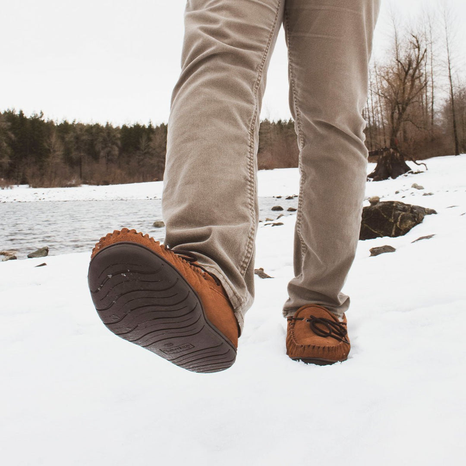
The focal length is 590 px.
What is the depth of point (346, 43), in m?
1.23
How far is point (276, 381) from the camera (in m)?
1.16
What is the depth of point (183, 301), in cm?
89.3
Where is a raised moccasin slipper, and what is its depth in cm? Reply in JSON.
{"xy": [163, 301], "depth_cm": 88.9}
